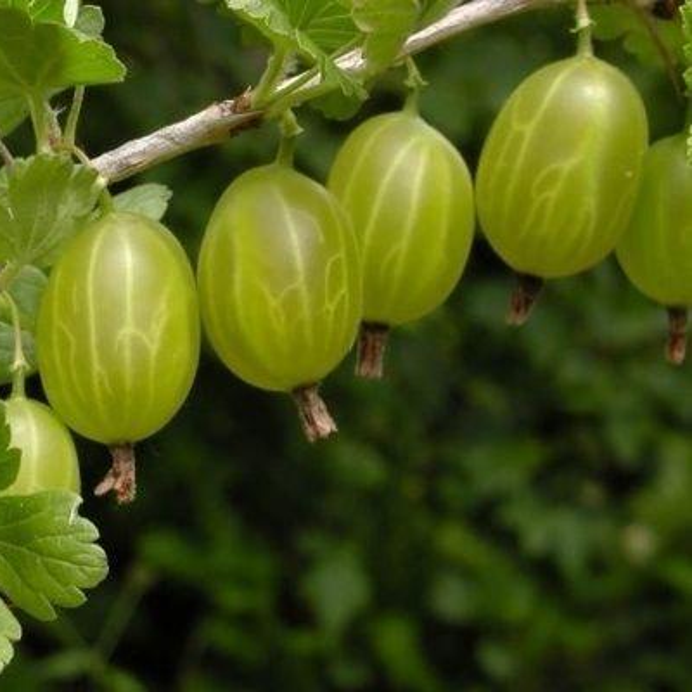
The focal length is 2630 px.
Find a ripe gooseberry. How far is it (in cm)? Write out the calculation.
Position in the image: (120, 336)
Edge pixels: (116, 495), (127, 215)
Apparent size = sqrt((127 - 116)^2 + (495 - 215)^2) = 280 px
Actual size: about 2.6 cm
Distance = focal length * actual size / apparent size = 2630 * 2.6 / 280 = 24.4 cm
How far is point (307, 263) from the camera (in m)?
0.24
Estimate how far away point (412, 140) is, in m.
0.26
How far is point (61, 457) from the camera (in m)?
0.25
